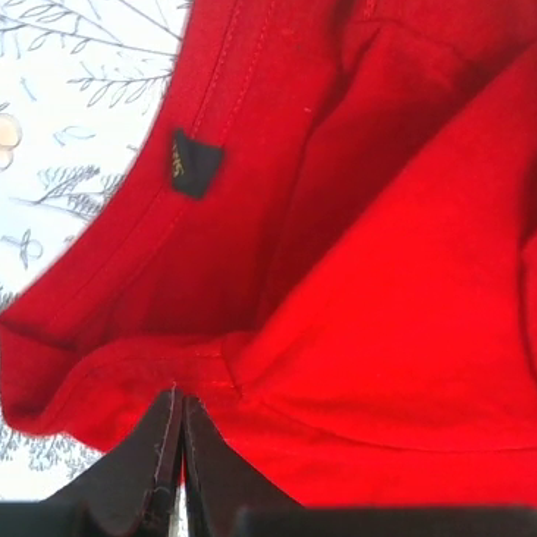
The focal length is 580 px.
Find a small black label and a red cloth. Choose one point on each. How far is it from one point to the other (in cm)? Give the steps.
Small black label: pixel (197, 160), depth ≈ 17.4 cm
Red cloth: pixel (405, 300), depth ≈ 17.9 cm
Offset in the image plane ≈ 7.7 cm
Depth offset = 17.9 - 17.4 = 0.5 cm
Straight-line distance = √(offset in the image plane² + depth offset²) = √(7.7² + 0.5²) = 7.7 cm
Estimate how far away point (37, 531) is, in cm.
3.3
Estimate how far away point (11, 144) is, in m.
0.171
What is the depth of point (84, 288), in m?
0.187
